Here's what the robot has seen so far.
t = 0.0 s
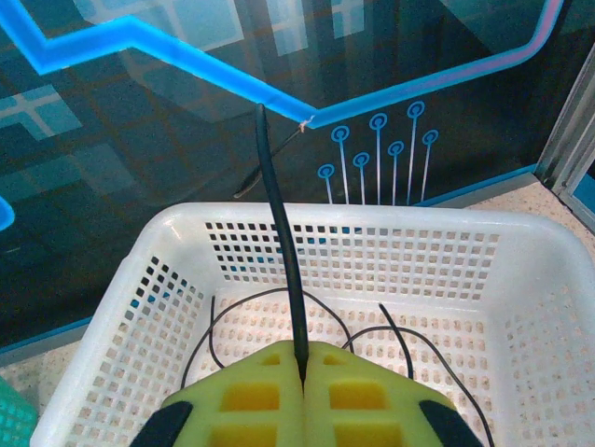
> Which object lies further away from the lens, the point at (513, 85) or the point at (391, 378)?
The point at (513, 85).
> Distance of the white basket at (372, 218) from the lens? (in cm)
29.4 cm.
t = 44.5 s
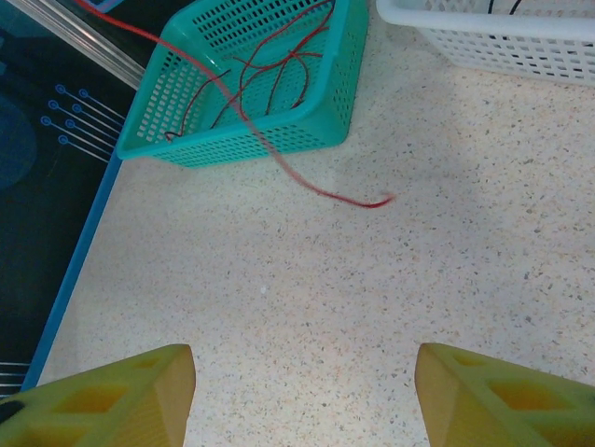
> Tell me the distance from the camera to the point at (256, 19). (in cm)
53.0 cm.
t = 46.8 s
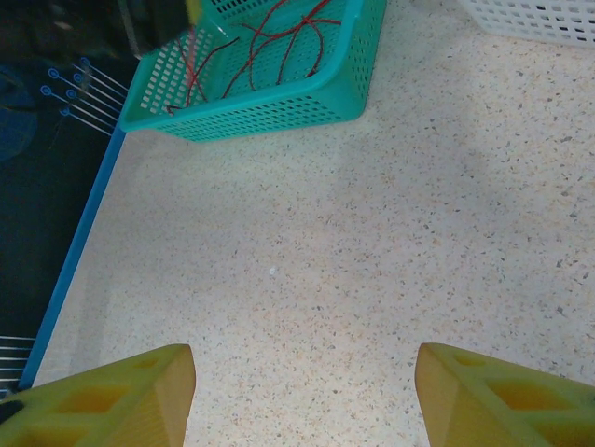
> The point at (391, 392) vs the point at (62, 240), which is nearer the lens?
The point at (391, 392).
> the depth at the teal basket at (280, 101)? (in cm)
32.6 cm.
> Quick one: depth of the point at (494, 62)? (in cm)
32.4 cm.
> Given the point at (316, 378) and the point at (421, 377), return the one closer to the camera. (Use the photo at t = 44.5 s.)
The point at (421, 377).
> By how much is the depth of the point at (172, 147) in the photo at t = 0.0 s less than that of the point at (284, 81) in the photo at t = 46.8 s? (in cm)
18.4 cm.
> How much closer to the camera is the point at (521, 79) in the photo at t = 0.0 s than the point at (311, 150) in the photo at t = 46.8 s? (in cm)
7.7 cm.
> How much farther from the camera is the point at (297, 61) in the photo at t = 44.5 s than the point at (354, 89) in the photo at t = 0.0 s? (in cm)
21.8 cm.
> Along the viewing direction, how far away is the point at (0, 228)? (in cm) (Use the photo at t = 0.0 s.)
30.3 cm.
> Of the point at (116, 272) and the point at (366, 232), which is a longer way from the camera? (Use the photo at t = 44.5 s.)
The point at (116, 272).
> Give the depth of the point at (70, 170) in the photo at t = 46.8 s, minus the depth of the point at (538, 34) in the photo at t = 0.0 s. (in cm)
40.7 cm.
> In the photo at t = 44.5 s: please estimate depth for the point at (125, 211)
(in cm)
65.9 cm.
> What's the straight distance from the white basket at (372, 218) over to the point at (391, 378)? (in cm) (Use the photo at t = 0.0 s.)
22.9 cm.
